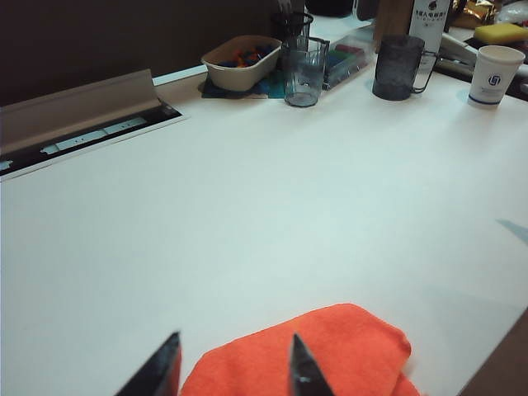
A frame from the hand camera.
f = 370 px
> Whats the length of the paper cup @ column 493, row 73
In centimetres, please.
10.1
> Identify whichever of the paper cup @ column 493, row 73 and the orange cloth @ column 330, row 350 lies farther from the camera.
paper cup
